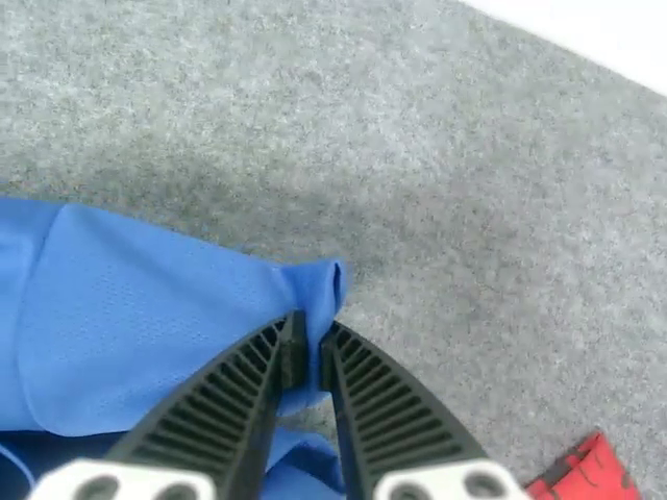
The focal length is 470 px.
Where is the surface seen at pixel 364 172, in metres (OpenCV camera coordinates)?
(0.013, -0.051, 0.305)

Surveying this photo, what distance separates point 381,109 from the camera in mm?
313

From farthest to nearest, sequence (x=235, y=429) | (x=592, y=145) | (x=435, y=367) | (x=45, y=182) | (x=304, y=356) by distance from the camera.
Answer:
(x=592, y=145) → (x=435, y=367) → (x=45, y=182) → (x=304, y=356) → (x=235, y=429)

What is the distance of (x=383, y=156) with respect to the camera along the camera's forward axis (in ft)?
1.013

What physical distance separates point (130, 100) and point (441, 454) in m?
0.272

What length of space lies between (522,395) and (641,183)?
18.2 cm

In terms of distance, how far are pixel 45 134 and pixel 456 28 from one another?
272 mm

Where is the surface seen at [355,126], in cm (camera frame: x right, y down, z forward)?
(0.8, -8.1, 30.7)

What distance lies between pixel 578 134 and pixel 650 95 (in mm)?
77

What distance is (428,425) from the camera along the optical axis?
3.55 inches

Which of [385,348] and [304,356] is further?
[385,348]

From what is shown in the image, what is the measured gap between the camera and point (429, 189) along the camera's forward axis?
12.34 inches

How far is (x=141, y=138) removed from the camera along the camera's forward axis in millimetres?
277

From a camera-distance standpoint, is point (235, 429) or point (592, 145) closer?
point (235, 429)

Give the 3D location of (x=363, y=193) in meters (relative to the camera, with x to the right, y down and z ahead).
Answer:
(0.012, -0.037, 0.303)

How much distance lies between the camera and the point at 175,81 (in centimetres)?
28.6

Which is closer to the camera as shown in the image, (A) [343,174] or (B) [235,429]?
(B) [235,429]

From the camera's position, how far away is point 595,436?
1.033 feet

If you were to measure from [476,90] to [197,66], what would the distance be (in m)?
0.187

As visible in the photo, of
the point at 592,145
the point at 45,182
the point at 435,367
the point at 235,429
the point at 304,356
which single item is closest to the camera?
the point at 235,429

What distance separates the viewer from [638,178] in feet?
1.145

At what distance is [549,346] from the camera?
0.319 m

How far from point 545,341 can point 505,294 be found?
4.2 cm
